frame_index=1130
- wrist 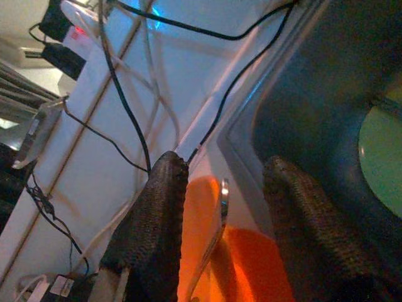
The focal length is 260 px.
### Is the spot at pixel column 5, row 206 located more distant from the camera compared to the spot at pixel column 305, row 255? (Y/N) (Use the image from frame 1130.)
Y

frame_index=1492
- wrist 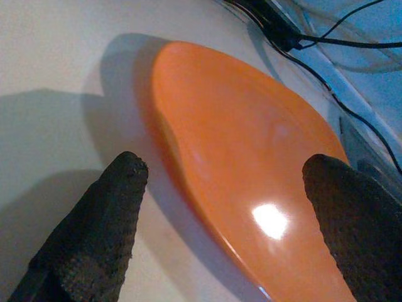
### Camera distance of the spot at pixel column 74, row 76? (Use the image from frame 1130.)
roughly 18.2 inches

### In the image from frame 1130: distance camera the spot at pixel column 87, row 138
roughly 17.8 inches

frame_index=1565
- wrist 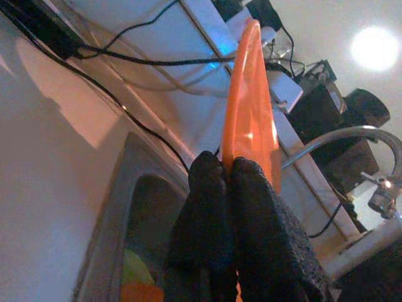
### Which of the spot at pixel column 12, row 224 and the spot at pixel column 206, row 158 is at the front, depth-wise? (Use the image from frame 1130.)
the spot at pixel column 206, row 158

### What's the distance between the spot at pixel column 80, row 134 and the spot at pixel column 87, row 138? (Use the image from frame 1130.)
roughly 0.5 inches

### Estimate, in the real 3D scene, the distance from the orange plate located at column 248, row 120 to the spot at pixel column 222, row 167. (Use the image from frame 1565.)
roughly 4.0 inches

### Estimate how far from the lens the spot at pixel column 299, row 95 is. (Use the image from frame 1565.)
roughly 19.0 inches

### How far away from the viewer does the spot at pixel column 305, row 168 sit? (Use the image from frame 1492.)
roughly 4.0 inches

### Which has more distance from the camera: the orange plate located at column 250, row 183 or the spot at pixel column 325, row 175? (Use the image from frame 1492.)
the orange plate located at column 250, row 183

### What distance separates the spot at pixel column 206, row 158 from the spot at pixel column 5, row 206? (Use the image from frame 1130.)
roughly 17.8 inches

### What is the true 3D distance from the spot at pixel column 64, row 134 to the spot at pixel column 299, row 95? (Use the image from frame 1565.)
roughly 16.2 inches

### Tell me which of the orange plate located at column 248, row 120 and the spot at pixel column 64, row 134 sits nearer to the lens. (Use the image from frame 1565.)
the orange plate located at column 248, row 120

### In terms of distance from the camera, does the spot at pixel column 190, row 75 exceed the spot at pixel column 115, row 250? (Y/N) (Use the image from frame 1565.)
Y

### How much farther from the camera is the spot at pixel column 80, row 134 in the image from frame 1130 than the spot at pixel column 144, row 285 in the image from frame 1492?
13.7 inches

